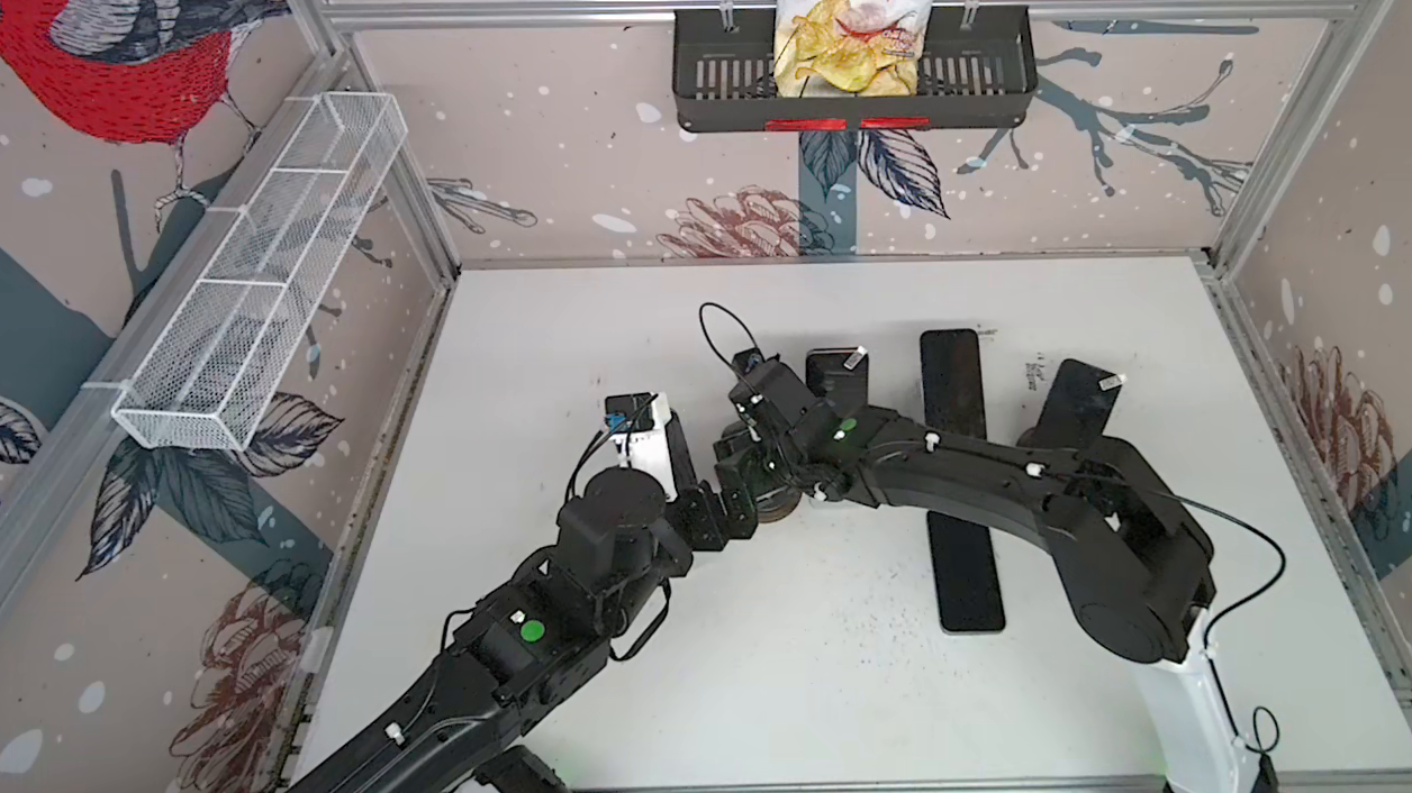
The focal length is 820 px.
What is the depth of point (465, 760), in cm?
50.2
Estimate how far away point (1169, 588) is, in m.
0.538
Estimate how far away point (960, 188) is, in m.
1.203
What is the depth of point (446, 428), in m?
1.073
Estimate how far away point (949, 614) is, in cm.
89.4
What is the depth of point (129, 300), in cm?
70.7
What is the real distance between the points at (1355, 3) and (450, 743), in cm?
115.1
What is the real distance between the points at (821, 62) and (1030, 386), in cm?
50.5
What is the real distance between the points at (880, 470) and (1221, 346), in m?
0.715
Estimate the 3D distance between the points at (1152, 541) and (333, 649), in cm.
83.2
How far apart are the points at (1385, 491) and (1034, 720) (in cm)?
49.9
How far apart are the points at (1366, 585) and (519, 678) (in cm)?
96.3
